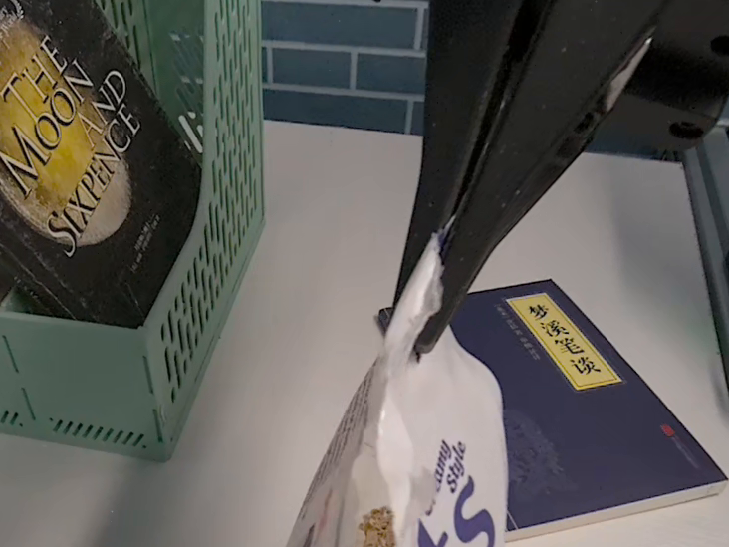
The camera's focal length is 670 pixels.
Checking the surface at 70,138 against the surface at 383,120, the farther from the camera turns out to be the surface at 383,120.
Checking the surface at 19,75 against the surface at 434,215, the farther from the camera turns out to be the surface at 19,75.
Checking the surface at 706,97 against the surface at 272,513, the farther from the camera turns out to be the surface at 272,513.
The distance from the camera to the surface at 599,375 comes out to 434 mm.
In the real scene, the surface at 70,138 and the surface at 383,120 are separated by 485 mm, point to point.
